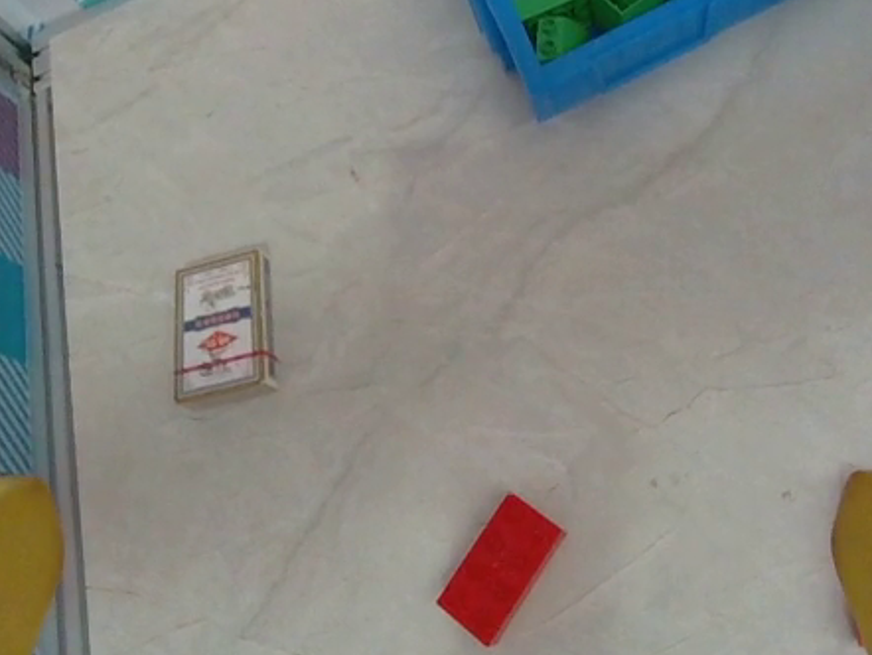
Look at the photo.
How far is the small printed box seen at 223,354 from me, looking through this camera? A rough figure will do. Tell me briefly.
46 cm.
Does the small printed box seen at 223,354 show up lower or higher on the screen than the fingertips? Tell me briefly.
In the image, the small printed box seen at 223,354 appears higher than the fingertips.
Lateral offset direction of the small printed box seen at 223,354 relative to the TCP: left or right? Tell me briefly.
Left, as far as I can tell.
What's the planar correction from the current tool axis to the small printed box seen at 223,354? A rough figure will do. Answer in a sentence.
It's 13 cm left and 20 cm down.
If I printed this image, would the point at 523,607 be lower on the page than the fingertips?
Yes.
